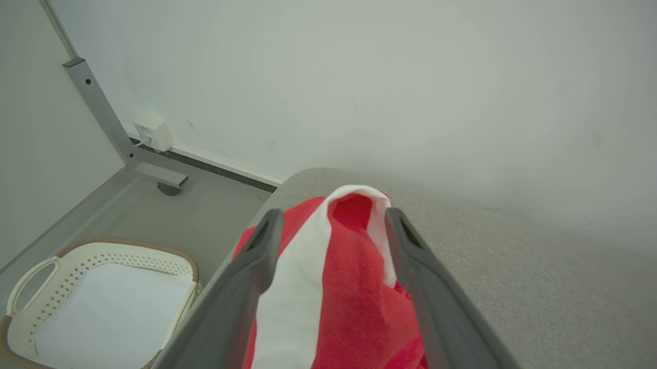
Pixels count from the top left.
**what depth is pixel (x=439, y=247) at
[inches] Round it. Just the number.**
11

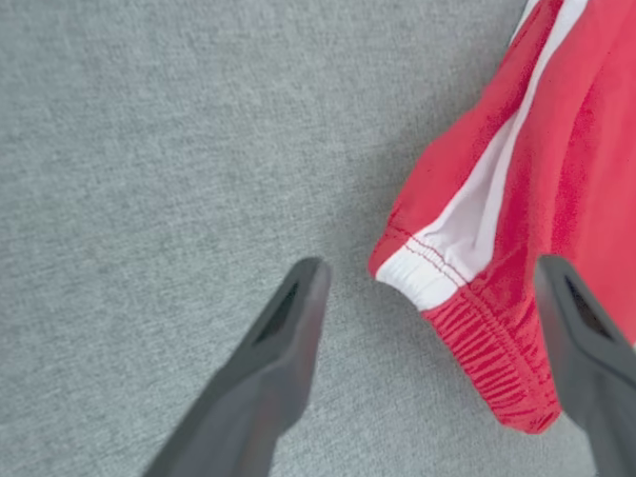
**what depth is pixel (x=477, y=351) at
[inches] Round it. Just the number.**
8

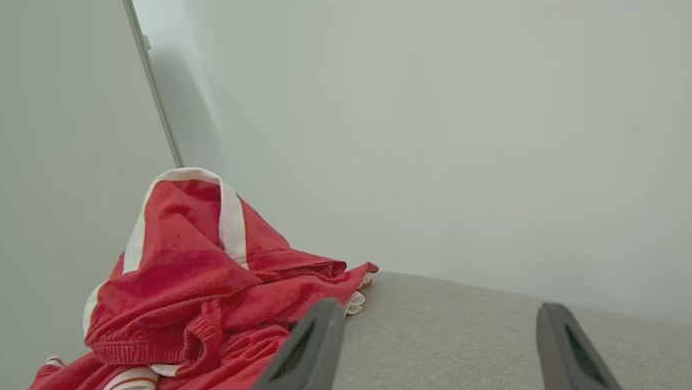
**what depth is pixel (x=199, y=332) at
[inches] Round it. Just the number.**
15

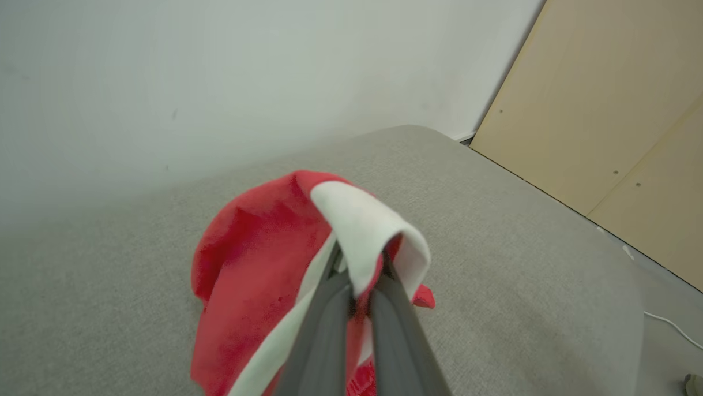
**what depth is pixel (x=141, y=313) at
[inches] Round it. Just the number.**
8

